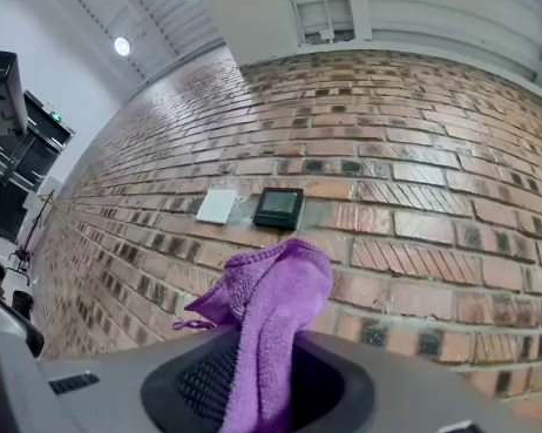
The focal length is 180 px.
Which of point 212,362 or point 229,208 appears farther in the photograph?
point 229,208

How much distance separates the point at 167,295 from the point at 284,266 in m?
0.374

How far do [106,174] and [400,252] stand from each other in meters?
1.638

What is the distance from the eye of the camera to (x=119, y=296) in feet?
1.289

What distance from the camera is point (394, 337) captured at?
0.189 m

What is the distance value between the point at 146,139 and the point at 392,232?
1304 millimetres

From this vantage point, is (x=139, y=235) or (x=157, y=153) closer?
(x=139, y=235)

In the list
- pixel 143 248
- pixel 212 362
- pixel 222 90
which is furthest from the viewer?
pixel 222 90

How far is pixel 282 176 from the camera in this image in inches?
15.94

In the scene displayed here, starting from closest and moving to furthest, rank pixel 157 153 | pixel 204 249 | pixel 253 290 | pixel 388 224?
pixel 253 290 → pixel 388 224 → pixel 204 249 → pixel 157 153

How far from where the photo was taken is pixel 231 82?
0.888m

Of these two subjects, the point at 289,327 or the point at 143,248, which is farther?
the point at 143,248

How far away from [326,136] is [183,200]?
42.6 cm

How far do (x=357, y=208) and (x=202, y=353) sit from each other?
12.65 inches

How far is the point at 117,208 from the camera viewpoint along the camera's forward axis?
2.108 feet

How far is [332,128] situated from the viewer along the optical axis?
17.28 inches

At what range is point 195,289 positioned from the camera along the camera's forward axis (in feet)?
1.075

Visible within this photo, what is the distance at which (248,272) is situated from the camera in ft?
0.309

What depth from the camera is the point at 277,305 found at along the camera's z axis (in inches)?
3.44

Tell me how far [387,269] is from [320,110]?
47.1cm

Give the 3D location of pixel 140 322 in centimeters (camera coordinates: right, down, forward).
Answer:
(-32.5, 25.6, 32.8)

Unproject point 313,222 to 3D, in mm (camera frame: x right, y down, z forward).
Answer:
(79, 10, 323)

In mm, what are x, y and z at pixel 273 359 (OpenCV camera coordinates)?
(2, 72, 72)
